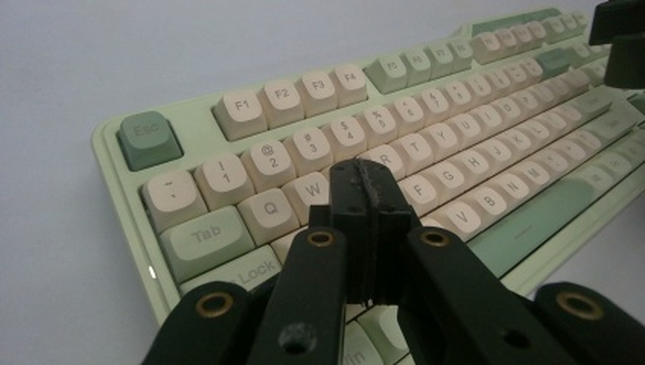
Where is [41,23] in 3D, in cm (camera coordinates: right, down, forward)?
(-16.3, -9.3, 19.1)

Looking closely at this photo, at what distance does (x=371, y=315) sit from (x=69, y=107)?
17.4 centimetres

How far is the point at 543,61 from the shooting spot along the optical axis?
8.61 inches

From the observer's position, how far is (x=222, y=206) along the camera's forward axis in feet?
0.392

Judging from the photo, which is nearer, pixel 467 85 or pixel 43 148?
pixel 43 148

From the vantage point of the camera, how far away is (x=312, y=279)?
0.061 meters

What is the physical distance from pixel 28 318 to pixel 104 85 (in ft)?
0.387

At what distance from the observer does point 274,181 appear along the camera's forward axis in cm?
12.8

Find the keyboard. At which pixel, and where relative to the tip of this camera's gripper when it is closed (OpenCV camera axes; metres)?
(425, 152), offset (0.038, -0.016, 0.041)

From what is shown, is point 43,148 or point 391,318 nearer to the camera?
point 391,318

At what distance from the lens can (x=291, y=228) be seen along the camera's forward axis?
0.122 m

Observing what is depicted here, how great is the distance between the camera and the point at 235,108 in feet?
0.441

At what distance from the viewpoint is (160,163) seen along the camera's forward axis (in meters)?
0.124

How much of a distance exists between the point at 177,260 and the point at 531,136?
0.184 m

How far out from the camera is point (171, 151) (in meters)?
0.124

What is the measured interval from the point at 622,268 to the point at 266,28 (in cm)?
26.5

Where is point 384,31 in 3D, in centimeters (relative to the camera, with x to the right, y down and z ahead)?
(5.0, -12.3, 26.6)

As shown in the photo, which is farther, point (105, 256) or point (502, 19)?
point (502, 19)
